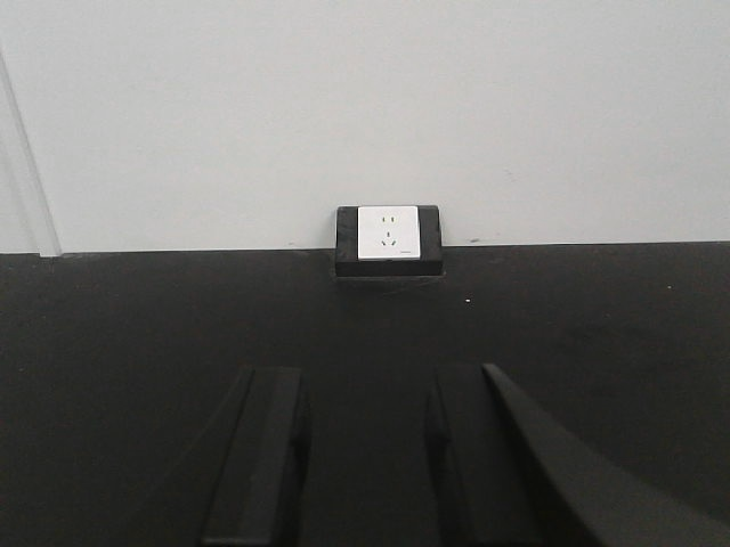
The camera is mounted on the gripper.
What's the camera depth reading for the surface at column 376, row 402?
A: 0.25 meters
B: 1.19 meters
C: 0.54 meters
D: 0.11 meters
C
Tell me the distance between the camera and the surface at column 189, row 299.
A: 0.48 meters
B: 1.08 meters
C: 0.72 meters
C
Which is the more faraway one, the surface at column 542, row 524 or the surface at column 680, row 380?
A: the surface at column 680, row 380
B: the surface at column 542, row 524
A
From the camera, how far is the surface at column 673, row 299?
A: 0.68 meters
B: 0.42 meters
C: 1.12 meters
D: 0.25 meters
A
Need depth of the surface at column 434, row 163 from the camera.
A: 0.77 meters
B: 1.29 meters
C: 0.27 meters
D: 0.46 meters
A
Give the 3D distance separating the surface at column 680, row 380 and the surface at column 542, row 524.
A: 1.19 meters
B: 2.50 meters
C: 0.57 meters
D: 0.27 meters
C
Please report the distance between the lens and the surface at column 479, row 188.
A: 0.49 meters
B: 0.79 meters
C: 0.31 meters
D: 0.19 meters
B
